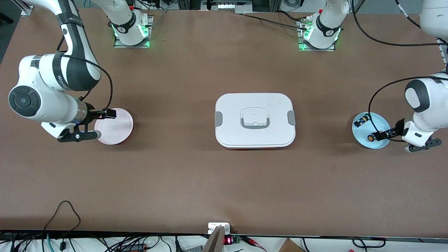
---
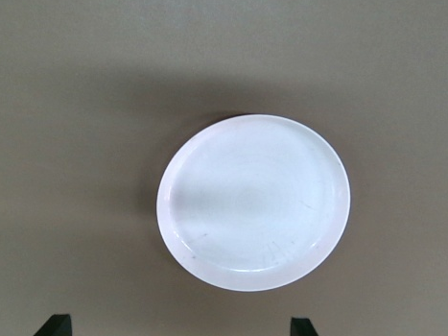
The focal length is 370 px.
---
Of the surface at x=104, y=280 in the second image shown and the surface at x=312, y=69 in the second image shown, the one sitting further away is the surface at x=104, y=280 in the second image shown.
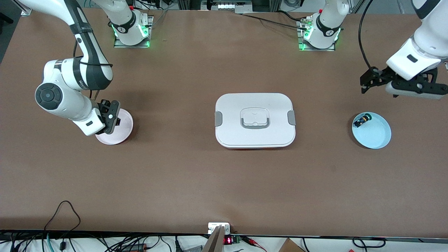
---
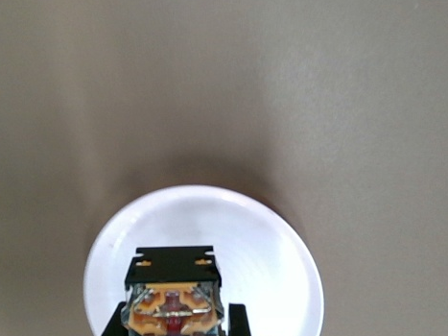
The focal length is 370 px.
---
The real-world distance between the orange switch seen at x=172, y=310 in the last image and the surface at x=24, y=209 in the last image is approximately 227 mm.
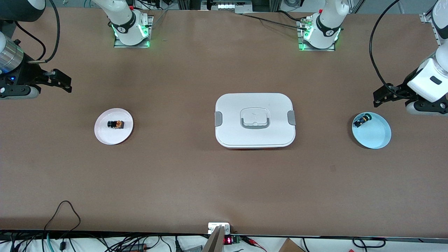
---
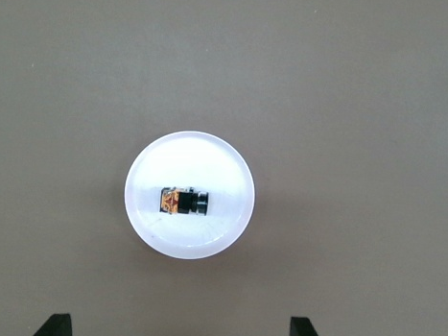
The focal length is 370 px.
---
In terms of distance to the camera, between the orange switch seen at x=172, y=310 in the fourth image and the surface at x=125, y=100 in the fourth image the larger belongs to the surface at x=125, y=100 in the fourth image.
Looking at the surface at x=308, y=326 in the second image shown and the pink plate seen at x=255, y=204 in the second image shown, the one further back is the pink plate seen at x=255, y=204 in the second image shown.
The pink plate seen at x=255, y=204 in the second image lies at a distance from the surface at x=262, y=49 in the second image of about 144 mm.
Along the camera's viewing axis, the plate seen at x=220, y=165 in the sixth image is 539 mm out.
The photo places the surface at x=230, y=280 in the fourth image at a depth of 288 mm.
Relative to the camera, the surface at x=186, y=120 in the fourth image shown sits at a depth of 277 mm.
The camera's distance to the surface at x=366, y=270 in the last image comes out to 579 mm.
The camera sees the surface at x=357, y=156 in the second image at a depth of 362 mm.
